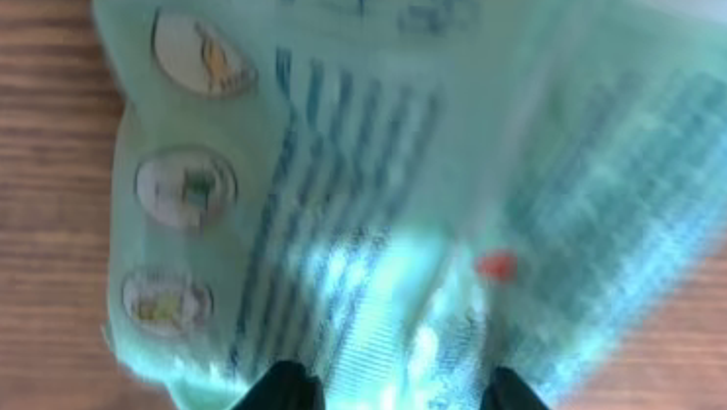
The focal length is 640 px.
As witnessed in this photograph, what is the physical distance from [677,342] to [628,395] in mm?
16

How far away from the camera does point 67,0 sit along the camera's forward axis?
93 millimetres

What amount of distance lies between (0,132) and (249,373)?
0.057 meters

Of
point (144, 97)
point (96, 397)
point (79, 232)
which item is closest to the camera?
point (144, 97)

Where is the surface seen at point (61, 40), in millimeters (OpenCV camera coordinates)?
(-45, -25, 96)

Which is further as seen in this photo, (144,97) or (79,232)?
(79,232)

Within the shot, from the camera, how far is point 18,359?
133 millimetres

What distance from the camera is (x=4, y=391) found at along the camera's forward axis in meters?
0.138

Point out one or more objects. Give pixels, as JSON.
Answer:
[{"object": "teal packet", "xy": [412, 112]}]

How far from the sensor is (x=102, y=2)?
89 millimetres

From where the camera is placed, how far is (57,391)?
0.451 ft

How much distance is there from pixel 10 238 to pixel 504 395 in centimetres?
9.0

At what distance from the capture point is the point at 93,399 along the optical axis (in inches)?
5.43

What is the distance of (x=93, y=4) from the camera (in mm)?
92

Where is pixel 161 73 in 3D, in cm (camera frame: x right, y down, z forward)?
(-2.8, -1.9, 9.0)

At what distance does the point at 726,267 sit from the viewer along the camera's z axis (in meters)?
0.110
